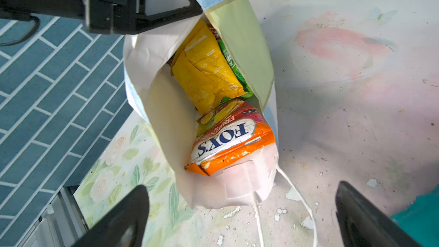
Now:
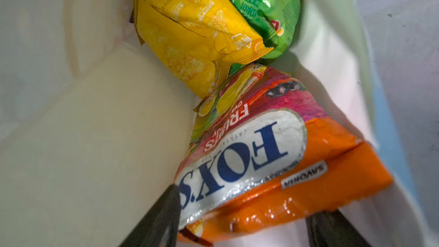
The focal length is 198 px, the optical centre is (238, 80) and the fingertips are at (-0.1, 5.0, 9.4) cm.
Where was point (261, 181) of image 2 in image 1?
[237, 142]
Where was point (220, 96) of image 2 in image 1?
[216, 113]
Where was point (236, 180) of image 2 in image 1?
[227, 142]
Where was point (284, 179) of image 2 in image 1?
[246, 142]
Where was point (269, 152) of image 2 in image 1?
[241, 132]
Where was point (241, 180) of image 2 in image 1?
[229, 142]
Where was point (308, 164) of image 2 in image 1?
[255, 137]
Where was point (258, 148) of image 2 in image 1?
[237, 131]
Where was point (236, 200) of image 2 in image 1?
[226, 152]
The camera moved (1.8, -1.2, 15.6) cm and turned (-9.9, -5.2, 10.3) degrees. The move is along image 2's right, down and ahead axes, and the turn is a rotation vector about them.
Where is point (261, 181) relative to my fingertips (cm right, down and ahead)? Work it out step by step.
Match in image 1: (237, 142)
Lens distortion: small
Corrected for the turn = (237, 142) rotated by (9.9, 5.2, -10.3) degrees = (262, 104)
Disparity in y = 104 - 181 = -77 px
Pixels from centre = 104 - 80 = 24 px
Depth = (focal length * move down - pixels from centre * move ahead) / disparity = (198 * (-1.2) - 24 * 15.6) / (-77) = (-237.6 - 374.4) / (-77) = -612 / (-77) = 7.9 cm
Right of the camera ~ 0.9 cm
Down from the camera ~ 3.8 cm
Offset = (right, down, depth) - fingertips = (0.9, 3.8, 7.9) - (-0.1, 5.0, 9.4) = (1.0, -1.2, -1.5) cm
If I closed now, would that point be between the fingertips? maybe
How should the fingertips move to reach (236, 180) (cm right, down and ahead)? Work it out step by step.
Match in image 1: (227, 142)
Lens distortion: small
Corrected for the turn = (227, 142) rotated by (9.9, 5.2, -10.3) degrees = (253, 106)
Disparity in y = 106 - 180 = -74 px
Pixels from centre = 106 - 80 = 26 px
Depth = (focal length * move down - pixels from centre * move ahead) / disparity = (198 * (-1.2) - 26 * 15.6) / (-74) = (-237.6 - 405.6) / (-74) = -643.2 / (-74) = 8.7 cm
Right of the camera ~ -0.1 cm
Down from the camera ~ 4.1 cm
Offset = (right, down, depth) - fingertips = (-0.1, 4.1, 8.7) - (-0.1, 5.0, 9.4) = (0.0, -0.9, -0.7) cm
If I closed now, would that point be between the fingertips? maybe
